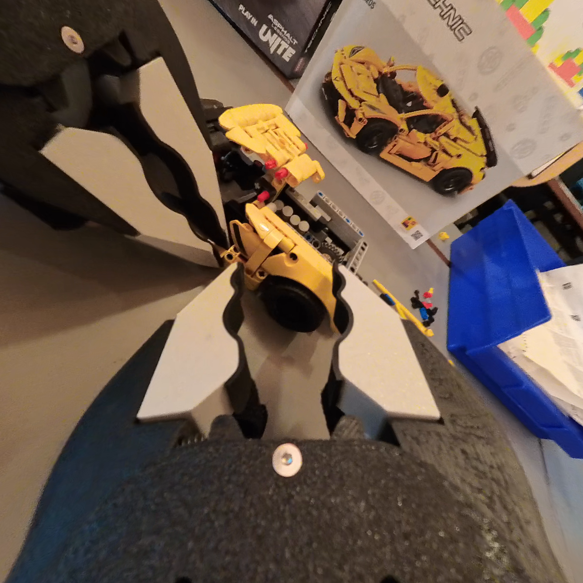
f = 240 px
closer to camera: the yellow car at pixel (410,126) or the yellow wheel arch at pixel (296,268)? The yellow wheel arch
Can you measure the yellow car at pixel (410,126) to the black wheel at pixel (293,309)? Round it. Around 27 cm
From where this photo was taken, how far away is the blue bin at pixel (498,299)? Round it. Around 28 cm
